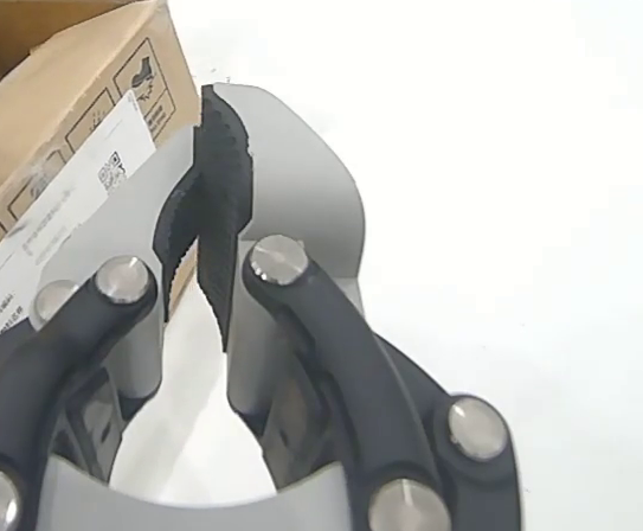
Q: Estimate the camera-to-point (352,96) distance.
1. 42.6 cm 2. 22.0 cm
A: 1
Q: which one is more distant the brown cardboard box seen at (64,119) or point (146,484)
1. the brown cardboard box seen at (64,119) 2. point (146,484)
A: 2
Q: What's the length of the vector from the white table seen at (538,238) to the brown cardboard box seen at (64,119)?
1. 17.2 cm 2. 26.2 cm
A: 2
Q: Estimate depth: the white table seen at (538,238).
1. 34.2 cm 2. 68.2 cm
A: 1
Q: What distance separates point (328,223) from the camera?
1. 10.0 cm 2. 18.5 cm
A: 1
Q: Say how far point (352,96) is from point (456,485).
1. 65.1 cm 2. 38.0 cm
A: 2
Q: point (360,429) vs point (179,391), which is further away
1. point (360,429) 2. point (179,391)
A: 2
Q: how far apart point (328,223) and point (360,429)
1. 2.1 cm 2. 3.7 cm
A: 2
